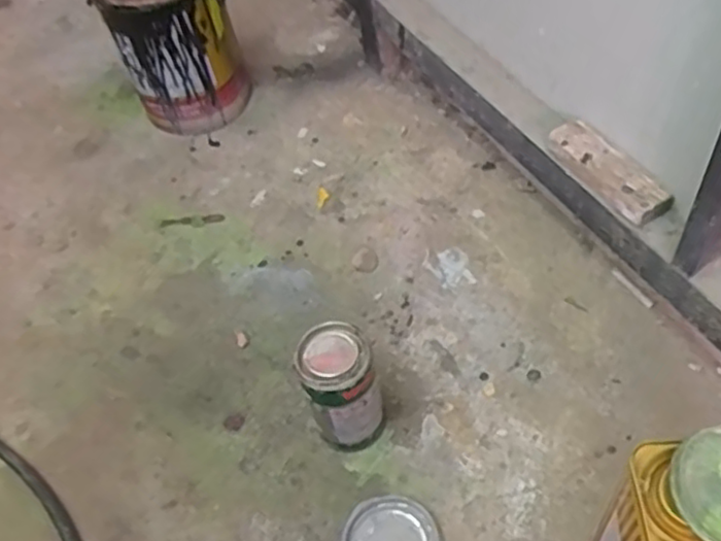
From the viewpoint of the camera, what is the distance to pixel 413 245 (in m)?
0.908

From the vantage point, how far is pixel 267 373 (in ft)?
2.683

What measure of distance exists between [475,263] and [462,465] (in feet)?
0.869

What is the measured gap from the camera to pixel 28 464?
2.573ft

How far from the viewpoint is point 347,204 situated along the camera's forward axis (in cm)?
96.9

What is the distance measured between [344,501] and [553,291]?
347 millimetres

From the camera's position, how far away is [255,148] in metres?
1.069

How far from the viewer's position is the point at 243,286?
909 mm

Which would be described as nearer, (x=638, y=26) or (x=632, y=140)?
(x=638, y=26)

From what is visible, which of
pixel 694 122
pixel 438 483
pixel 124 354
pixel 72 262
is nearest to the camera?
pixel 694 122

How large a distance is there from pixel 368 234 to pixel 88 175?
1.478 ft

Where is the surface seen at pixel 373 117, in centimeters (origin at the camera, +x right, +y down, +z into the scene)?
(2.2, -22.8, 107.5)

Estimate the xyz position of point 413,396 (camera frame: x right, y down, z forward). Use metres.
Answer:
(0.060, 0.139, 0.772)

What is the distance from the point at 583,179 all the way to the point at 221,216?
1.625 feet

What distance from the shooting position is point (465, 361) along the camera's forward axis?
0.789 meters

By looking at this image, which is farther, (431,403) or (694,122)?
(431,403)

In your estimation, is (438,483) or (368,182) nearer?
(438,483)

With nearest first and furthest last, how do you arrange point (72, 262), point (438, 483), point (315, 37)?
point (438, 483)
point (72, 262)
point (315, 37)

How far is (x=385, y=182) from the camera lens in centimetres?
99.1

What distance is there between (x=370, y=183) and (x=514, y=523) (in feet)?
1.662

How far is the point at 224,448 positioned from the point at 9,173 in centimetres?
60.4

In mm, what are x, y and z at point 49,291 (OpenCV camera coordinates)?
(-409, 29, 964)

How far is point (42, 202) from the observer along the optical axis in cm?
104.5
